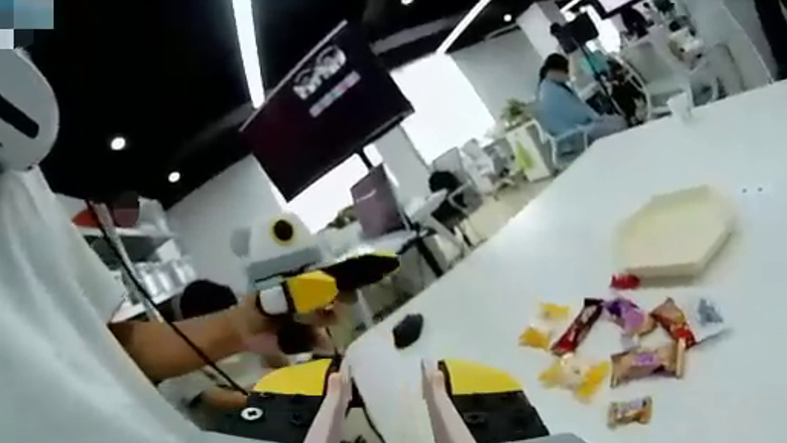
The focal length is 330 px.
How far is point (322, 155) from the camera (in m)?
1.053
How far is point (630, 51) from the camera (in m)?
1.549
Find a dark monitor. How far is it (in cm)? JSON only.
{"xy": [374, 198], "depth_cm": 111.6}
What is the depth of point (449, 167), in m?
2.830
